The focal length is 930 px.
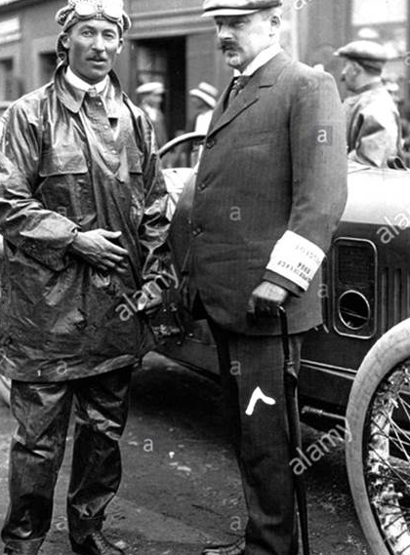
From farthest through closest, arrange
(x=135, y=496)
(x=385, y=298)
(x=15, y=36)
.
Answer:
(x=15, y=36)
(x=135, y=496)
(x=385, y=298)

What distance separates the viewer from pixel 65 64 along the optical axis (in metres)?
3.11

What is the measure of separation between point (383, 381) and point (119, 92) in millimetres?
1352

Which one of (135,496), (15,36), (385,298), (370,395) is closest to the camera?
(370,395)

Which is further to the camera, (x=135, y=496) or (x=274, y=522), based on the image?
(x=135, y=496)

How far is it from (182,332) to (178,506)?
874 mm

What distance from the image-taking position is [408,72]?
10.8 metres

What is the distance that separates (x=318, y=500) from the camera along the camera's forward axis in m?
3.80

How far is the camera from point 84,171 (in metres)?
3.03

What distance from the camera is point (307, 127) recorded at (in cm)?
266

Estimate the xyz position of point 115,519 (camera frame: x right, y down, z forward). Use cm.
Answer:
(-35, 94, 363)

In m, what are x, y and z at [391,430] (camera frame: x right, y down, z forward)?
(0.61, 0.50, 3.01)

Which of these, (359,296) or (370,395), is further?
(359,296)

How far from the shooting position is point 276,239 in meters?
2.78

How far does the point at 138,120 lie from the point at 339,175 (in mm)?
884

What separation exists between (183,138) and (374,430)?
217cm

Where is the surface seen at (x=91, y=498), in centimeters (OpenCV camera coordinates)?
(-40, 78, 328)

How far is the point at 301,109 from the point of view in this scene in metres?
2.68

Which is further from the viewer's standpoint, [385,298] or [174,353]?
[174,353]

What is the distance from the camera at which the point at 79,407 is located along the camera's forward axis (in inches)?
128

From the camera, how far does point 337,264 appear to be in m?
3.39

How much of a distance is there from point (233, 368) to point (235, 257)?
35 cm

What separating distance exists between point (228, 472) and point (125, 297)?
1311 millimetres
